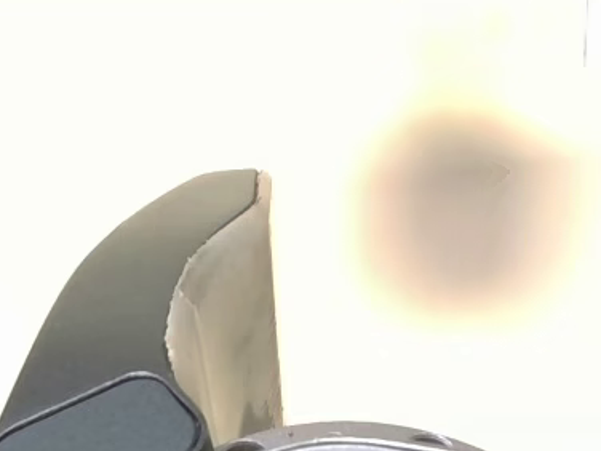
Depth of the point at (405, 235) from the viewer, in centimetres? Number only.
30.0
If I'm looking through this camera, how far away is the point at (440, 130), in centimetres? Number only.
28.1
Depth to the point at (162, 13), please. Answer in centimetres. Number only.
26.8
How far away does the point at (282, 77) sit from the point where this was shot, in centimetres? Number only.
27.6
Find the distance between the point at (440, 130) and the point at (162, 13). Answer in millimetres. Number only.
132
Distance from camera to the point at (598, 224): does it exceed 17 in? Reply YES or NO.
NO
